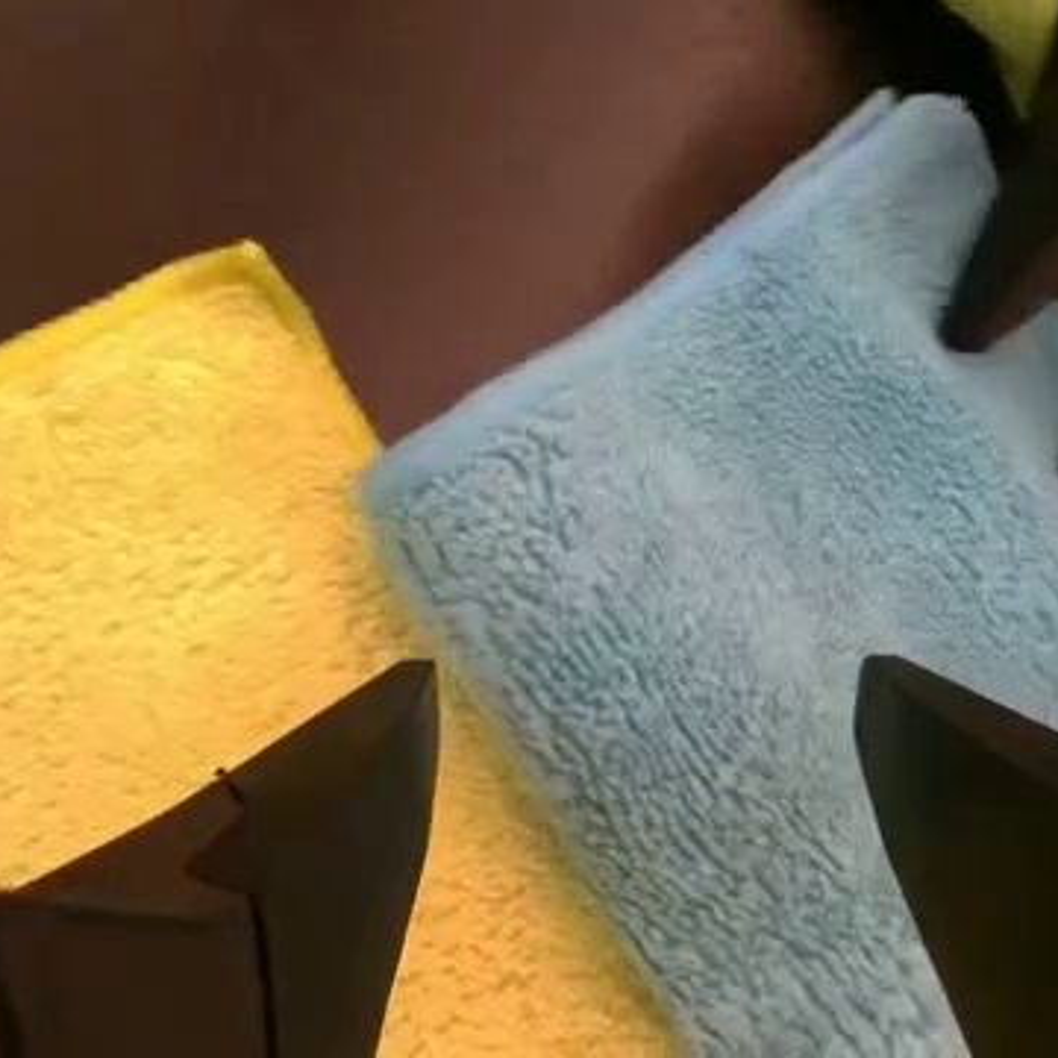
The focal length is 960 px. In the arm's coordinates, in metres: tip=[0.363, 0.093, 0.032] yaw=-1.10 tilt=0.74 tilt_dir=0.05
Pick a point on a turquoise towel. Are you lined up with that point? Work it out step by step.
Turquoise towel: at (789, 589)
Spot straight below the gripper: (561, 717)
Gap right in the picture ≈ 0.038 m
Gap up in the picture ≈ 0.021 m
Picture right, in the arm's axes = (cos(yaw), sin(yaw)) = (cos(-1.10), sin(-1.10)) = (0.454, -0.891)
Picture up, in the arm's axes = (-sin(yaw), cos(yaw)) = (0.891, 0.454)
Move = gap right × picture right + gap up × picture up = 0.038 × (0.454, -0.891) + 0.021 × (0.891, 0.454) = (0.036, -0.024) m
Goal = tip + move = (0.363, 0.093) + (0.036, -0.024) = (0.399, 0.069) m
Distance to move = √(0.036² + (-0.024)²) = 0.043 m
Lined up (within 0.02 m)? 0.043 ≥ 0.02, so no
